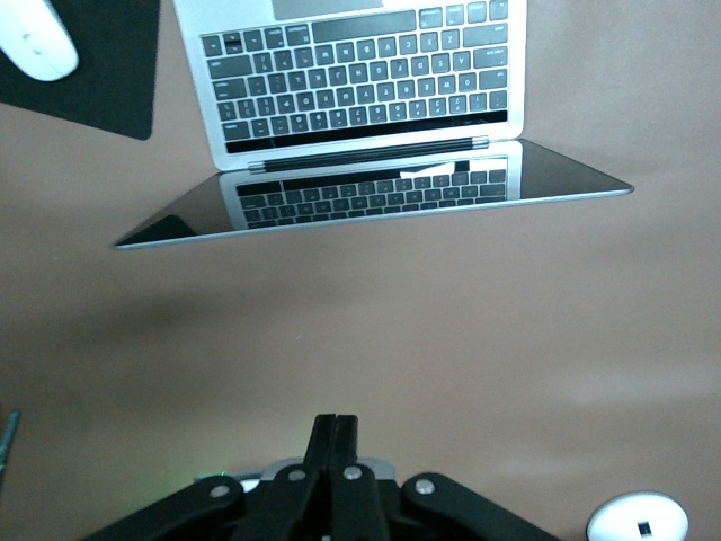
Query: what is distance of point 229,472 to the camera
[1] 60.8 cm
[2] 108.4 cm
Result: [1]
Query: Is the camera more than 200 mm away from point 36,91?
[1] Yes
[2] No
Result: [1]
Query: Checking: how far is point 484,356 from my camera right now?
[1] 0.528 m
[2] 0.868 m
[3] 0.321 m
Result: [1]
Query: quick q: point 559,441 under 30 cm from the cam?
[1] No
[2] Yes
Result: [1]
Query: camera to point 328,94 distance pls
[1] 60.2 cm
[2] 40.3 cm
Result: [2]
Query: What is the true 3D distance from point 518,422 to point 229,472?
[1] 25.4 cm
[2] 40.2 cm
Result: [2]
